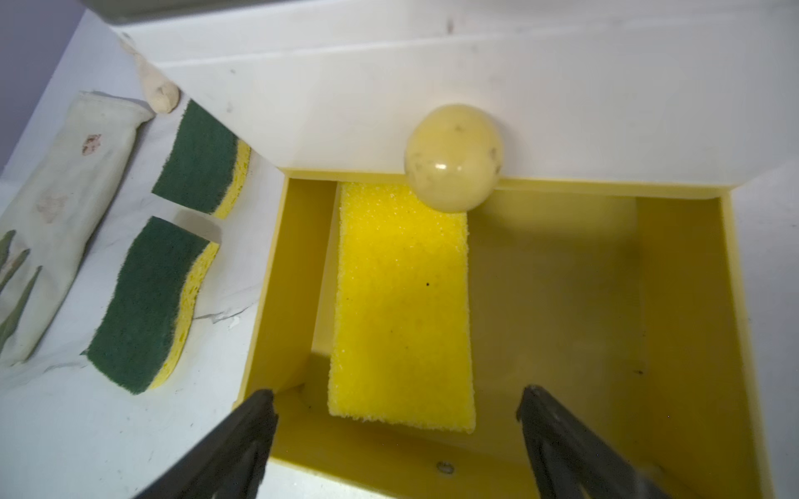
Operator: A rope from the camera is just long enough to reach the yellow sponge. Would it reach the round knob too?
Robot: Yes.
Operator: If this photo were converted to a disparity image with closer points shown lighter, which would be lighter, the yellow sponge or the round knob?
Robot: The round knob.
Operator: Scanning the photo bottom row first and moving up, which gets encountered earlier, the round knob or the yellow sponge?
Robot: The yellow sponge.
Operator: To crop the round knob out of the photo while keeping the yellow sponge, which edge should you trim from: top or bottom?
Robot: Top.
